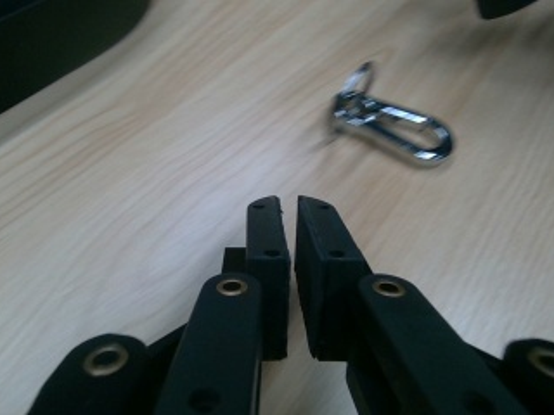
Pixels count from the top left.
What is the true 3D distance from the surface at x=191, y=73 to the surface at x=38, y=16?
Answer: About 59 mm.
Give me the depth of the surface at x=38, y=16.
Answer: About 129 mm.
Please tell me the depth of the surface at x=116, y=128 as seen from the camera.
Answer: About 139 mm.
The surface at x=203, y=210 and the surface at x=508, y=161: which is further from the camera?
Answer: The surface at x=508, y=161.
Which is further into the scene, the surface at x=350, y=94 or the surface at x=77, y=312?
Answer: The surface at x=350, y=94.
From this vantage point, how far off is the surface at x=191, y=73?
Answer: About 159 mm.
